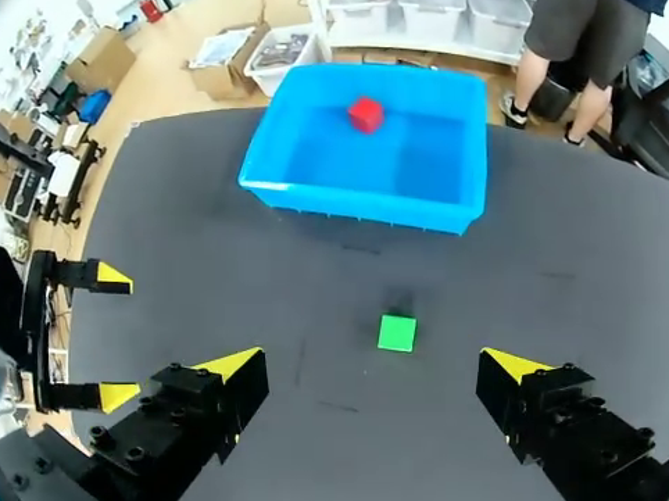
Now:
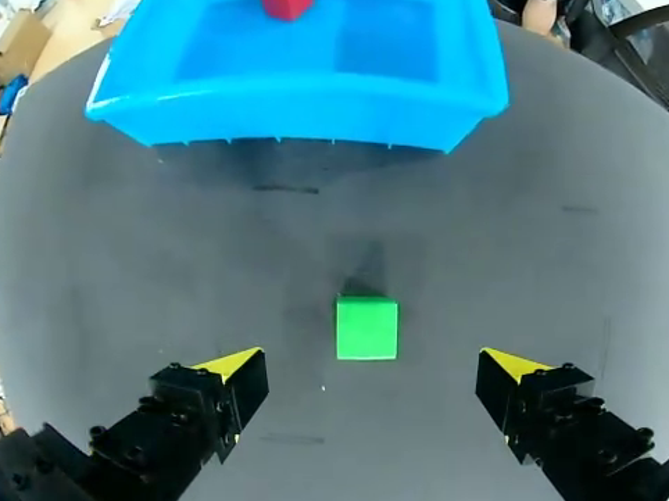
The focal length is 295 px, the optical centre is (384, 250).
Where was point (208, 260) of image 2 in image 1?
[306, 285]
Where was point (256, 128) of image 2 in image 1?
[345, 211]
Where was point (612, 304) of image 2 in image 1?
[586, 349]
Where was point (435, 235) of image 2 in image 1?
[447, 287]
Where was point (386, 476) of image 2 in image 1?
[393, 449]
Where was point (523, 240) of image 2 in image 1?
[509, 295]
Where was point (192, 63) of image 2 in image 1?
[300, 153]
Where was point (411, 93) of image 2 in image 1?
[428, 207]
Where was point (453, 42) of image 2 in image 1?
[468, 160]
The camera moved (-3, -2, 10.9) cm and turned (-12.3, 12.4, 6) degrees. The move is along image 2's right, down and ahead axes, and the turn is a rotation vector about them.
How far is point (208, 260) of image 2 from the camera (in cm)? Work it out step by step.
In image 1: (306, 285)
Lens distortion: too large to triangulate
Depth by eye ≈ 15.3 cm
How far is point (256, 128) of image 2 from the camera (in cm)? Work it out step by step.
In image 1: (345, 211)
Lens distortion: too large to triangulate
Depth by eye ≈ 14.5 cm
